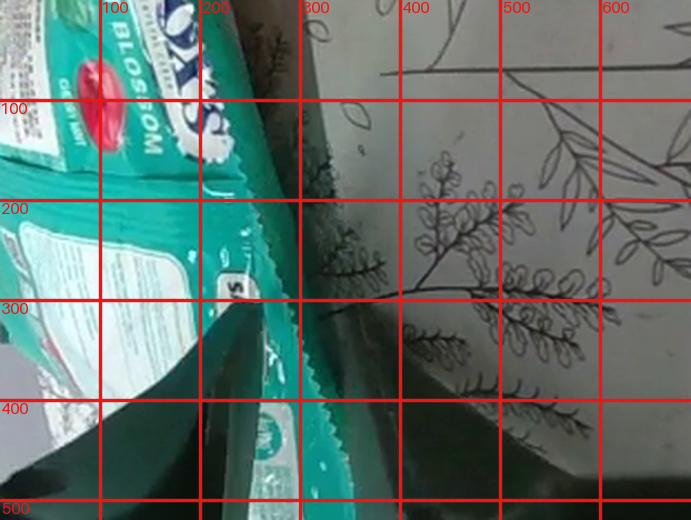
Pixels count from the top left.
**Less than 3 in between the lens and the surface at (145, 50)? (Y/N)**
N

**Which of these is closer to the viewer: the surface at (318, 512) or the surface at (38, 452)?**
surface at (38, 452)

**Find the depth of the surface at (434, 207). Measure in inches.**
5

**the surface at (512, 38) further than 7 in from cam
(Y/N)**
N

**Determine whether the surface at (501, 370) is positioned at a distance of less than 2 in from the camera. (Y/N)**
N

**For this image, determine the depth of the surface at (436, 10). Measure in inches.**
5

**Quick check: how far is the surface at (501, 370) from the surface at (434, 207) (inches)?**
1

